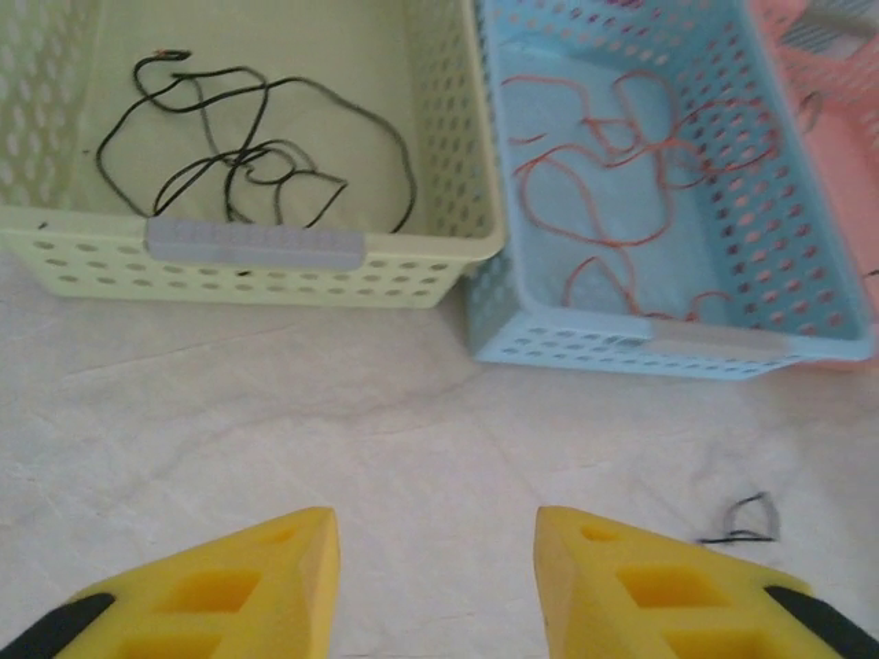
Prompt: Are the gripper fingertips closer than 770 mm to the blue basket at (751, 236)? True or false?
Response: True

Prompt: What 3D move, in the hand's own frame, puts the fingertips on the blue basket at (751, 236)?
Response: Right: 214 mm, then down: 28 mm, then forward: 280 mm

